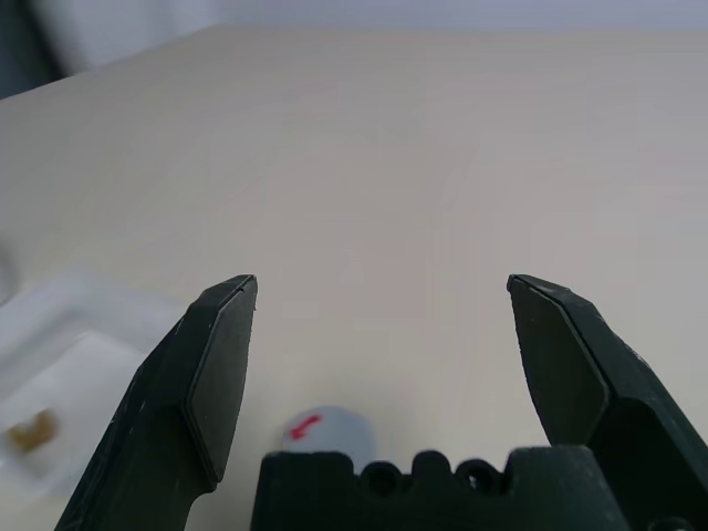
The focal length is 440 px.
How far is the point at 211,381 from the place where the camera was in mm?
89

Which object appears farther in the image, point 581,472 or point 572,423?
point 572,423

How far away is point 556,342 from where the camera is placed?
0.095m

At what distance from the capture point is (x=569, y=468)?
0.058 metres

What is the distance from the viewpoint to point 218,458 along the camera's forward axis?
9.0 cm

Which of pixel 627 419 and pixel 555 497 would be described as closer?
pixel 555 497

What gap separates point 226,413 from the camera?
96 millimetres

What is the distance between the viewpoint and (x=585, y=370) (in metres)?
0.083

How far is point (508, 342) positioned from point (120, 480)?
233mm

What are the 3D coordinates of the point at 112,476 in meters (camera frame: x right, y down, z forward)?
(-0.034, 0.031, 0.065)

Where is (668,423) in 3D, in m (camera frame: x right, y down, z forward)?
(0.052, 0.025, 0.069)

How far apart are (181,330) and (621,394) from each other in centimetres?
8.4

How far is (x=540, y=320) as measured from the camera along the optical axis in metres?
0.104

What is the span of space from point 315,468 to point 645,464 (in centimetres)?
5.6

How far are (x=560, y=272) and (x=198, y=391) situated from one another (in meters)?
0.279

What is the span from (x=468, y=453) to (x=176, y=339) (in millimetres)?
166

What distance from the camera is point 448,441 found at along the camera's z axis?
21.2 centimetres

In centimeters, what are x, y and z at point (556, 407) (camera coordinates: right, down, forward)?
(4.6, 3.0, 9.3)

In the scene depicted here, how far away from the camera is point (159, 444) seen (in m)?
0.074
